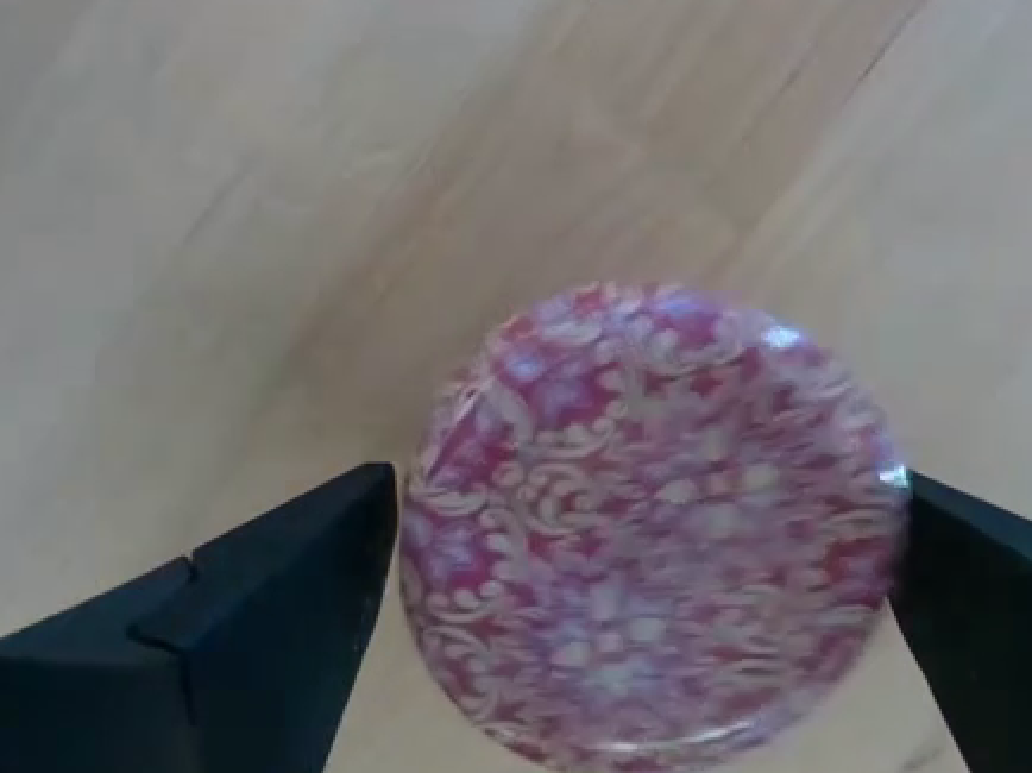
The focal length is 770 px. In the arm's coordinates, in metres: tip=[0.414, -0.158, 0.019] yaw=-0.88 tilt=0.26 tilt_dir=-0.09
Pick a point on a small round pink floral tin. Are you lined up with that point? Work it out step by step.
Small round pink floral tin: at (652, 526)
Spot straight below the gripper: (629, 498)
Gap right in the image ≈ -0.003 m
Gap up in the image ≈ 0.004 m
Image right, in the arm's axes = (cos(yaw), sin(yaw)) = (cos(-0.88), sin(-0.88)) = (0.637, -0.771)
Image up, in the arm's axes = (-sin(yaw), cos(yaw)) = (0.771, 0.637)
Move = gap right × image right + gap up × image up = -0.003 × (0.637, -0.771) + 0.004 × (0.771, 0.637) = (0.001, 0.005) m
New position = tip + move = (0.414, -0.158) + (0.001, 0.005) = (0.415, -0.153) m
Length of the move = √(0.001² + 0.005²) = 0.005 m
Lined up (within 0.02 m)? 0.005 < 0.02, so yes
